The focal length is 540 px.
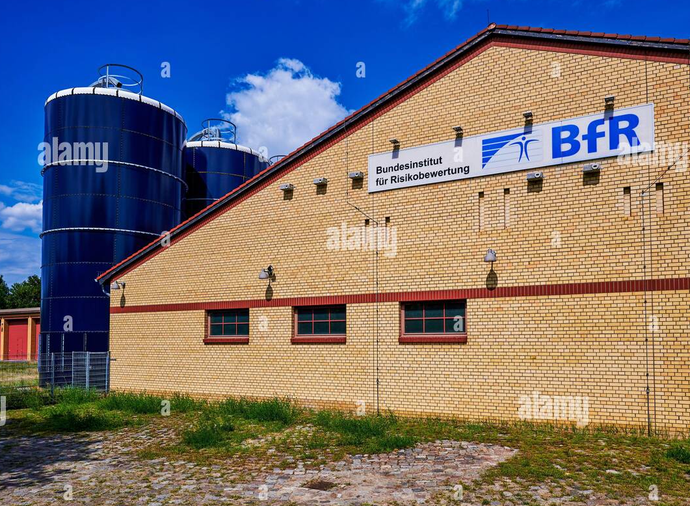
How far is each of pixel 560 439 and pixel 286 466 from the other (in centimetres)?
514

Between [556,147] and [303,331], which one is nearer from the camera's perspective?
[556,147]

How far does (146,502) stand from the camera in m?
7.01

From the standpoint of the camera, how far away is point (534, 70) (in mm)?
12173

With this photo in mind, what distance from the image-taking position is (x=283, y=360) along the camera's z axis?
48.6 feet

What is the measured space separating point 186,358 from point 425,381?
7.88 m

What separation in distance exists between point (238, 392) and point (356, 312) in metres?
4.49

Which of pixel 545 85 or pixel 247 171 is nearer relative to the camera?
pixel 545 85

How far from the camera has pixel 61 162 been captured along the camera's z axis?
20.5 metres

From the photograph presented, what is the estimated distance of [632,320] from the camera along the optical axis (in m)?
10.5

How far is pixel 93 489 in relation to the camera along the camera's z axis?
7680 mm

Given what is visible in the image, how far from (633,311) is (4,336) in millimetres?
40341

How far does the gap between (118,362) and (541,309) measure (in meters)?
13.8

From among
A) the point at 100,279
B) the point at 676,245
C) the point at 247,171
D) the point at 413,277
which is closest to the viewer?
the point at 676,245

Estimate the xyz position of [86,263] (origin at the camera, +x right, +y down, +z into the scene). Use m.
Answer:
(-9.43, 0.38, 20.03)

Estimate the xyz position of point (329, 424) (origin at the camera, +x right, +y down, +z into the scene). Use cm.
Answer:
(-34, 380, 1191)

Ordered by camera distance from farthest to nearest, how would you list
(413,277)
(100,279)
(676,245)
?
(100,279), (413,277), (676,245)

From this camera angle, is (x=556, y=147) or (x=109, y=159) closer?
(x=556, y=147)

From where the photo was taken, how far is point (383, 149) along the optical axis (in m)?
14.0

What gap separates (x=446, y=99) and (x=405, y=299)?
499 centimetres

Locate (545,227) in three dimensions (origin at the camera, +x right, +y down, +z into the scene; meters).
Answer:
(4.35, -0.55, 11.63)

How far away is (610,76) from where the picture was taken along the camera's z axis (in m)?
11.3

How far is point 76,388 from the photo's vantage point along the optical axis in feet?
58.0
